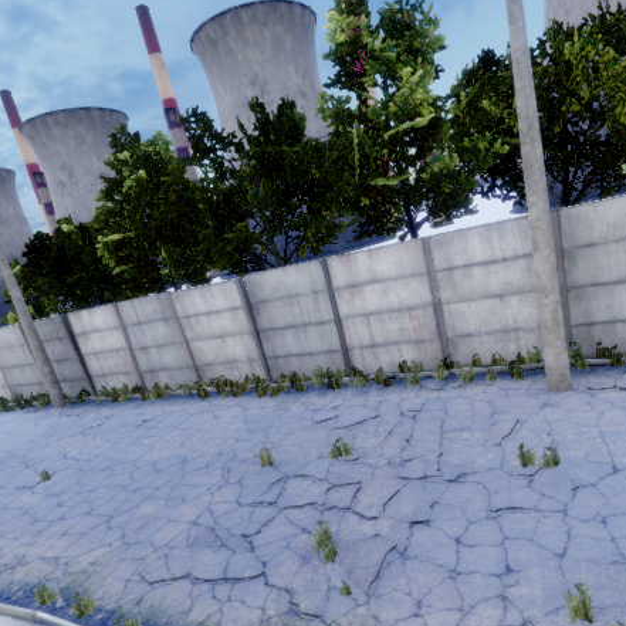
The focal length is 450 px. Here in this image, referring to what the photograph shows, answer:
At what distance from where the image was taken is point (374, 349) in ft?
44.1

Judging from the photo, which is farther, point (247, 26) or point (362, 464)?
point (247, 26)

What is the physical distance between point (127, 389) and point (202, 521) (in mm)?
11641

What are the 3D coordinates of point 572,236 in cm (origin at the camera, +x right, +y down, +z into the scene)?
(598, -173, 1037)

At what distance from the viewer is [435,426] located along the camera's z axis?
941 centimetres

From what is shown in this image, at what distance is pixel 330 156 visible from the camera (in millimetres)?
14530

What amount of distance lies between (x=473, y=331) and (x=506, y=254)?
2.15m

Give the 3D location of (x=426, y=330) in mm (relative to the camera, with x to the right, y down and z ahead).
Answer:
(3192, 509, 12574)

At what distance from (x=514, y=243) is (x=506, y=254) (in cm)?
33

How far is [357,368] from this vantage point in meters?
13.9

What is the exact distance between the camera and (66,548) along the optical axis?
837cm

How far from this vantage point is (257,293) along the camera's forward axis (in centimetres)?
1475

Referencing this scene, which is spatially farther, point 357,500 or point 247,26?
point 247,26

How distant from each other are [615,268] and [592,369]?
2350 millimetres

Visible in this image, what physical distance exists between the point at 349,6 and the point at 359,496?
14520 mm

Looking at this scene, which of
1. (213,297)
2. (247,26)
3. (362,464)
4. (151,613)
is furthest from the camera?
(247,26)

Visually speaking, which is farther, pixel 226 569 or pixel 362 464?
pixel 362 464

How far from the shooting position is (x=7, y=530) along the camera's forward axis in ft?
31.8

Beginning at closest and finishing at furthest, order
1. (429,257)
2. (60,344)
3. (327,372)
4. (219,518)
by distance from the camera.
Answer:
(219,518), (429,257), (327,372), (60,344)

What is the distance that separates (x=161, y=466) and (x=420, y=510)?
6.84 m

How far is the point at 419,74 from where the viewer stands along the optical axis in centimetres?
1382

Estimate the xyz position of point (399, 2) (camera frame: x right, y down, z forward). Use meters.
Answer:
(2.68, -9.42, 14.53)

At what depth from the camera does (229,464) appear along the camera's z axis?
33.2ft
